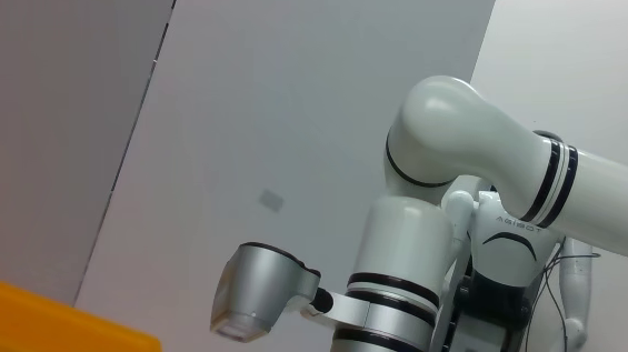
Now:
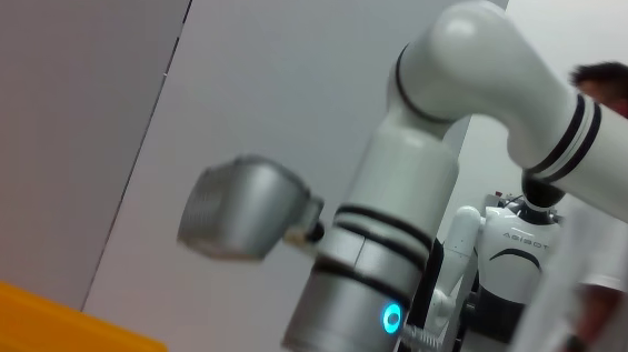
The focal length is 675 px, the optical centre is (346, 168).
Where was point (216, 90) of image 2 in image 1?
[206, 80]
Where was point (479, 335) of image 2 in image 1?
[473, 318]
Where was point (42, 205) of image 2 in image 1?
[31, 199]
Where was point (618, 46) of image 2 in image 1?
[610, 28]
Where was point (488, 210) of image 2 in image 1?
[481, 194]
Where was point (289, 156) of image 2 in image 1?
[281, 145]
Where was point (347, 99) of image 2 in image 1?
[338, 87]
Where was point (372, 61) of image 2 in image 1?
[364, 49]
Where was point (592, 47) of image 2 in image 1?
[585, 29]
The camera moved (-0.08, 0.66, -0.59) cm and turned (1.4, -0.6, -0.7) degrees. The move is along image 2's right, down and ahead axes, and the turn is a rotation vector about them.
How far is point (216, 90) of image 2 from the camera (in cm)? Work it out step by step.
In image 1: (206, 80)
Lens distortion: small
Without the rotation = (206, 80) rotated by (-1.4, 0.6, 0.7) degrees = (215, 95)
Disparity in y = 95 − 90 = 5 px, too small to triangulate
Depth by eye ≈ 90.0 cm
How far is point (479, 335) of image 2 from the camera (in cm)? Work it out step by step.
In image 1: (473, 318)
Lens distortion: small
Without the rotation = (473, 318) rotated by (-1.4, 0.6, 0.7) degrees = (479, 337)
Disparity in y = 337 − 335 = 2 px, too small to triangulate
Depth by eye ≈ 257.5 cm
